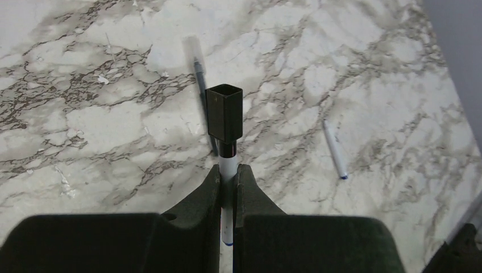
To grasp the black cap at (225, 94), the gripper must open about 0.6 in.
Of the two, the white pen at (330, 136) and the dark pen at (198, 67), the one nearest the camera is the dark pen.
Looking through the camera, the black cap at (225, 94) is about 4.0 in away.
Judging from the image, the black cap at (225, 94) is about 1.0 in long.
